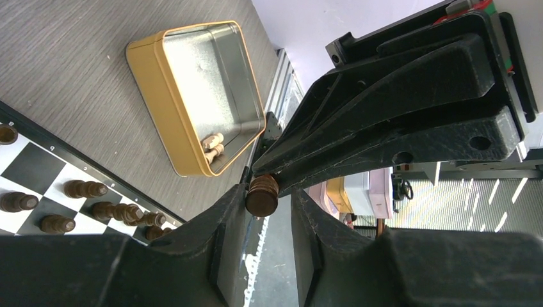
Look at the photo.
the dark pawn at (17, 201) distance along gripper axis:
0.022 m
the board at (42, 162) lateral offset from the fingertips:
0.183 m to the left
the dark pawn at (17, 201) sideways distance from gripper:
0.185 m to the left
the board at (42, 162) forward offset from the jaw tips along the gripper's pointing direction:
0.057 m
